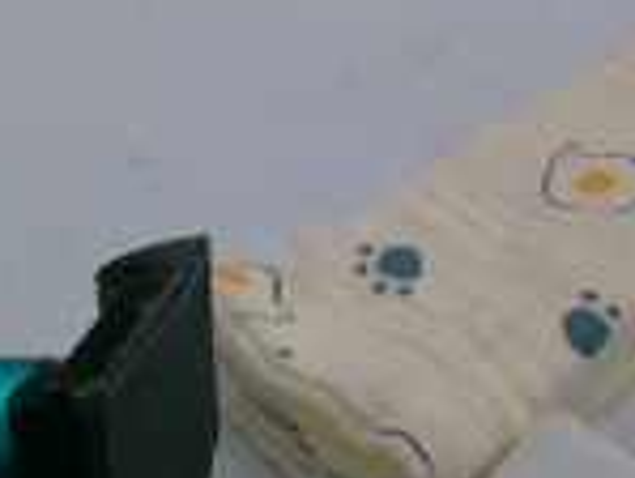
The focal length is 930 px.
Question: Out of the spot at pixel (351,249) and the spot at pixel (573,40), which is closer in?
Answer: The spot at pixel (351,249) is the nearer one.

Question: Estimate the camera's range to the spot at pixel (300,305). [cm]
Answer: Close to 19.2 cm.

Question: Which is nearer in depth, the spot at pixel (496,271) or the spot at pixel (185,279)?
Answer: That's the spot at pixel (185,279).

